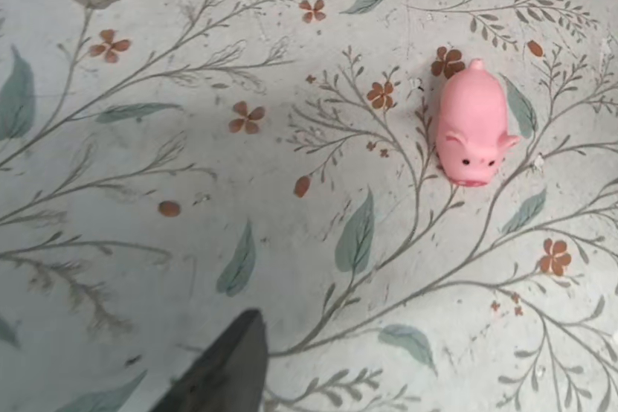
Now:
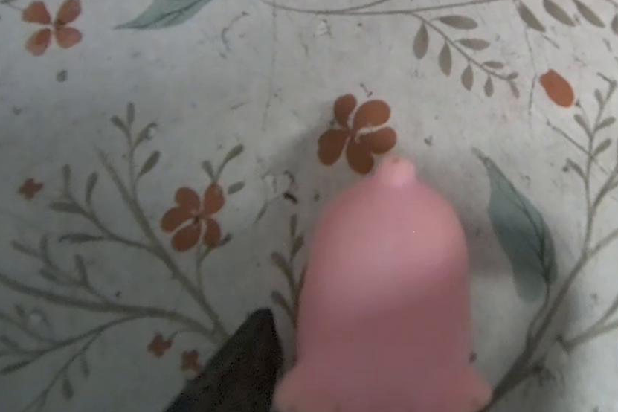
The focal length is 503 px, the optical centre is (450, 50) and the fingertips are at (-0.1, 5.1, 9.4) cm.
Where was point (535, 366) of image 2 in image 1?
[530, 164]
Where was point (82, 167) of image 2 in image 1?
[331, 71]
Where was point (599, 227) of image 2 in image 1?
[556, 109]
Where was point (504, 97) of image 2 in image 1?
[511, 51]
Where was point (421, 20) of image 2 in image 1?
[473, 15]
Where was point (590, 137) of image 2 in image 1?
[550, 70]
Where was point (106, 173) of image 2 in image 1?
[342, 74]
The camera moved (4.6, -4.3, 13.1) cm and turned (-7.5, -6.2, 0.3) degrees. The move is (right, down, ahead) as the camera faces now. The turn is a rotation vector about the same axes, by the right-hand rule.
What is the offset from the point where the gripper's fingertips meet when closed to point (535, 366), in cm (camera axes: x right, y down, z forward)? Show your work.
In image 1: (530, 164)
Lens distortion: small
With the camera's turn undone = (530, 164) rotated by (7.5, 6.2, -0.3) degrees = (585, 98)
Shift in y = 98 - 366 = -268 px
Pixels from centre = 98 - 50 = 48 px
Depth = (focal length * move down - pixels from centre * move ahead) / shift = (503 * (-4.3) - 48 * 13.1) / (-268) = (-2162.9 - 628.8) / (-268) = -2791.7 / (-268) = 10.4 cm
Right of the camera: about 1.8 cm
Down from the camera: about 6.1 cm
From the fingertips = (right, down, depth) - fingertips = (1.8, 6.1, 10.4) - (-0.1, 5.1, 9.4) = (1.9, 1.0, 1.0) cm
Between the fingers? maybe
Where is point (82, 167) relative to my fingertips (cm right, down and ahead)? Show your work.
In image 1: (331, 71)
Lens distortion: small
With the camera's turn undone = (331, 71) rotated by (7.5, 6.2, -0.3) degrees = (387, 6)
Shift in x = 387 - 82 = 305 px
Pixels from centre = 387 - 450 = -63 px
Depth = (focal length * move right - pixels from centre * move ahead) / shift = (503 * 4.6 - (-63) * 13.1) / 305 = (2313.8 - (-825.3)) / 305 = 3139.1 / 305 = 10.3 cm
Right of the camera: about -7.6 cm
Down from the camera: about 2.2 cm
From the fingertips = (right, down, depth) - fingertips = (-7.6, 2.2, 10.3) - (-0.1, 5.1, 9.4) = (-7.5, -2.9, 0.9) cm
Between the fingers? no
